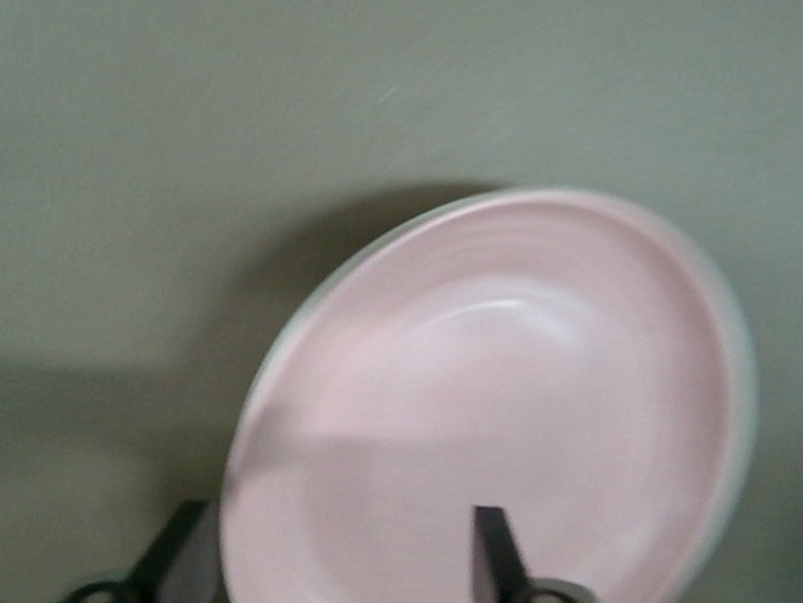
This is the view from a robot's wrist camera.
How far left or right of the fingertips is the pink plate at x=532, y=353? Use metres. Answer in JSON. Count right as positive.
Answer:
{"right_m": 0.060}
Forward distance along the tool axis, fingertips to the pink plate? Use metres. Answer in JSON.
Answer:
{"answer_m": 0.067}
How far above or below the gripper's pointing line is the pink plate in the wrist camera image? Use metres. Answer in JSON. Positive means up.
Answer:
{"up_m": 0.040}
